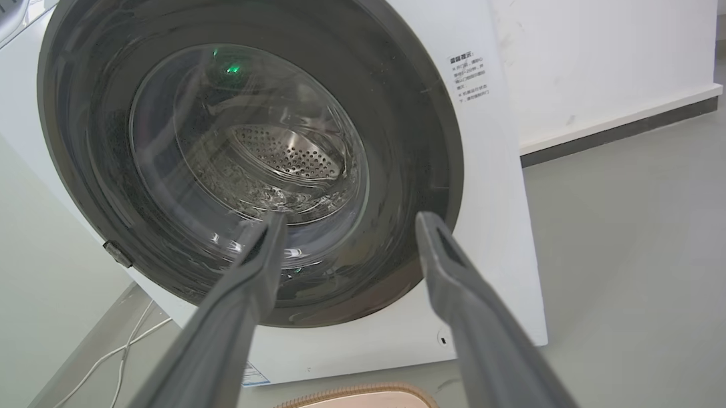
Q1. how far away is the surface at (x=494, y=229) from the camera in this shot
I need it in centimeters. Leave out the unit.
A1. 43.0

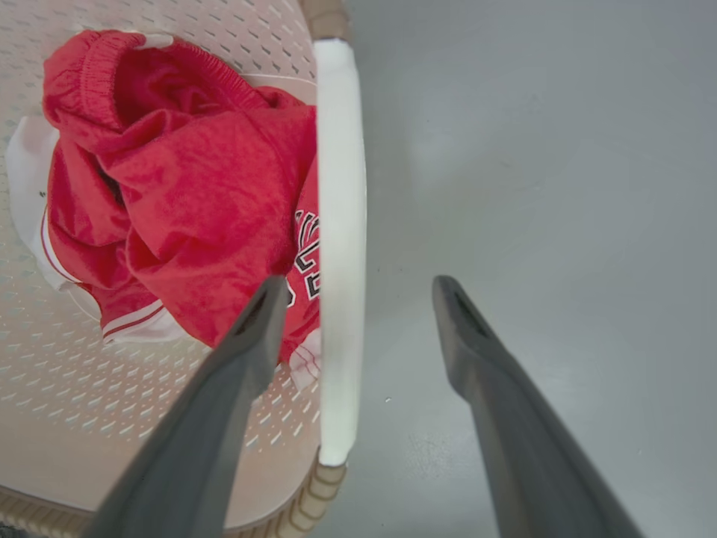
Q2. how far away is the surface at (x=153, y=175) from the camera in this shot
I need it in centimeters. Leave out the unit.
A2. 19.3

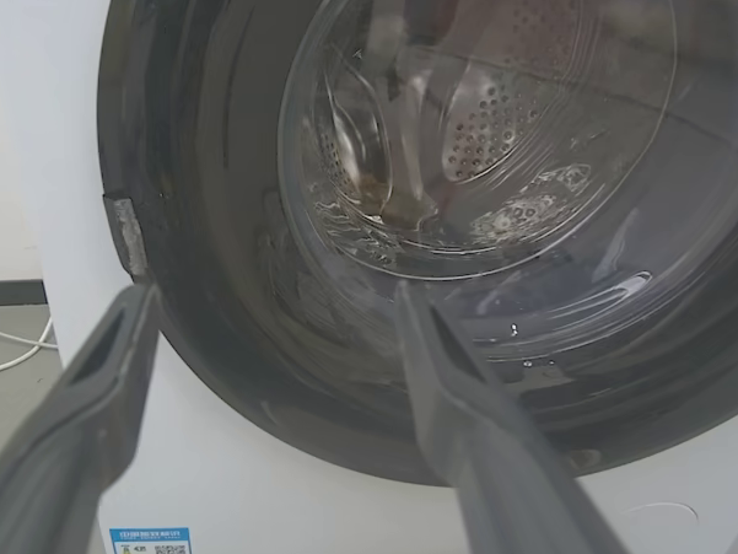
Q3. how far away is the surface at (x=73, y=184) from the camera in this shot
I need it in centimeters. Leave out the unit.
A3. 33.6

